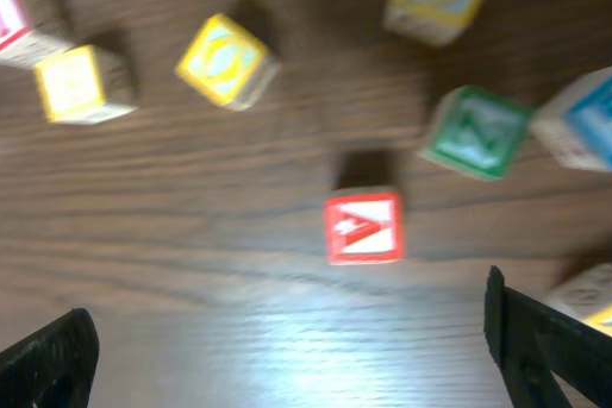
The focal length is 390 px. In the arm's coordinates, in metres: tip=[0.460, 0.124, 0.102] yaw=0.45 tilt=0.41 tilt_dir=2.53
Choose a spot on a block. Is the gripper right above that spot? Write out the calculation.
Block: pixel (363, 227)
Spot straight below the gripper: (324, 245)
Error right in the image ≈ 0.020 m
Error up in the image ≈ 0.016 m
Image right, in the arm's axes = (cos(yaw), sin(yaw)) = (cos(0.45), sin(0.45)) = (0.900, 0.435)
Image up, in the arm's axes = (-sin(yaw), cos(yaw)) = (-0.435, 0.900)
Move = error right * image right + error up * image up = 0.020 * (0.900, 0.435) + 0.016 * (-0.435, 0.900) = (0.011, 0.023) m
New position = tip + move = (0.460, 0.124) + (0.011, 0.023) = (0.471, 0.147) m
Distance to move = sqrt(0.011^2 + 0.023^2) = 0.025 m
Lined up (within 0.02 m)? 0.025 >= 0.02, so no
